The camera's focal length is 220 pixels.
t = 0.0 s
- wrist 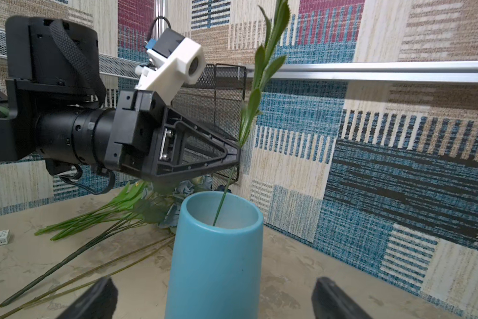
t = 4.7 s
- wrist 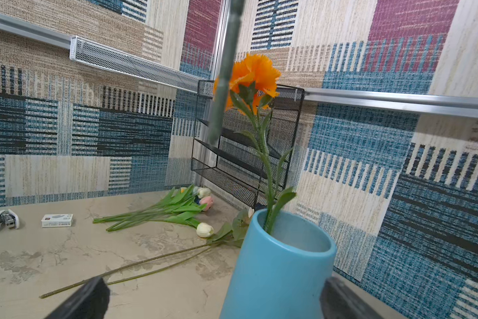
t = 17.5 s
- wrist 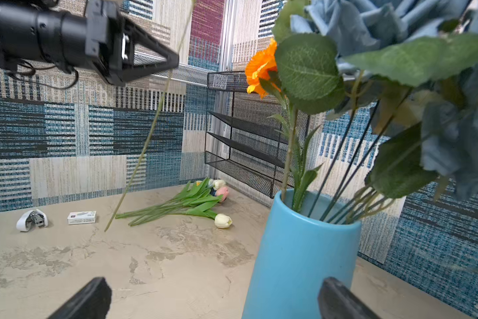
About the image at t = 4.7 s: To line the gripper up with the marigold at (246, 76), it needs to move 0.038m right.
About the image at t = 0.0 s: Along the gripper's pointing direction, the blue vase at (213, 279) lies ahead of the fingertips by 0.051m.
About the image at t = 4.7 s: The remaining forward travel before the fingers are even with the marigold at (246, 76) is 0.192m.
